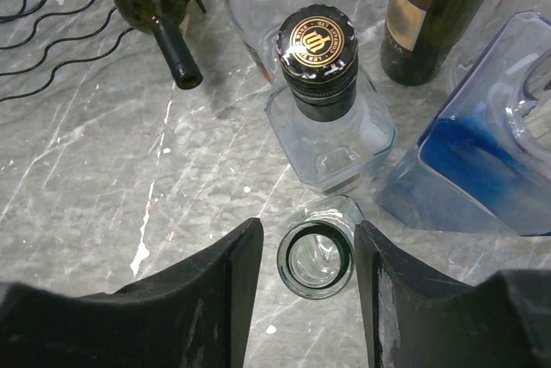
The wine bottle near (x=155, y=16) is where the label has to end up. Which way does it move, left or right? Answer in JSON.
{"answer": "left"}
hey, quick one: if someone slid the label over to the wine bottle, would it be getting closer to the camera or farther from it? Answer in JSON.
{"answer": "farther"}
